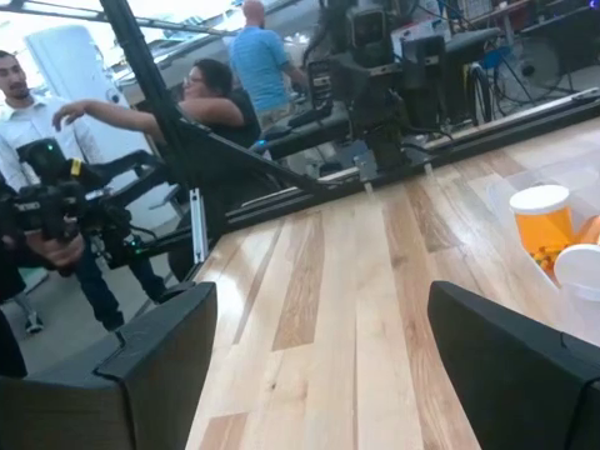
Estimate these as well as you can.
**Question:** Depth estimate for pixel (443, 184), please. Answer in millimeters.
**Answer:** It's roughly 636 mm from the lens.

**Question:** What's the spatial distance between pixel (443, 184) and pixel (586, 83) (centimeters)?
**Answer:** The distance is about 344.7 cm.

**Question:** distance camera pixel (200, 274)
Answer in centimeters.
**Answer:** 66.6 cm.

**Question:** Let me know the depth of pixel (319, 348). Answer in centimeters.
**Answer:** I'd estimate 39.0 cm.

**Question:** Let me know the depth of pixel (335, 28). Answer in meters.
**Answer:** 0.572 m.

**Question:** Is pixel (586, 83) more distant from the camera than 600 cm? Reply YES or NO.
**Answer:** NO

